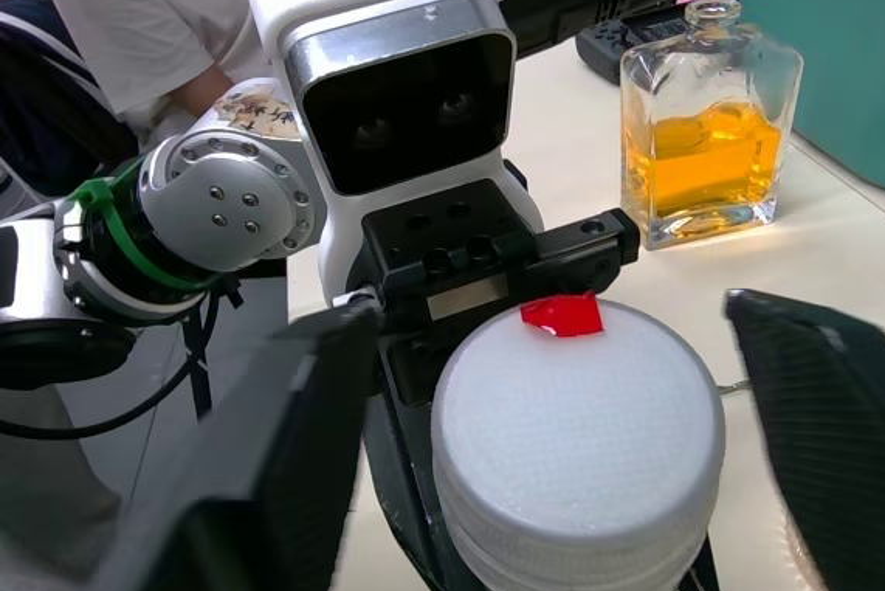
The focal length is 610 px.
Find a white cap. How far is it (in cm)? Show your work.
Pixel: (580, 445)
Edges: (436, 473), (722, 452)
Size in the image = sqrt((722 - 436)^2 + (473 - 452)^2) = 287 px
True size: about 4.0 cm
Distance from the camera = focal length * true size / size in the image = 610 * 4.0 / 287 = 8.5 cm
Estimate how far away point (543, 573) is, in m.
0.080
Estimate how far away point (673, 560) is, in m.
0.083
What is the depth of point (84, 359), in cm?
26.3
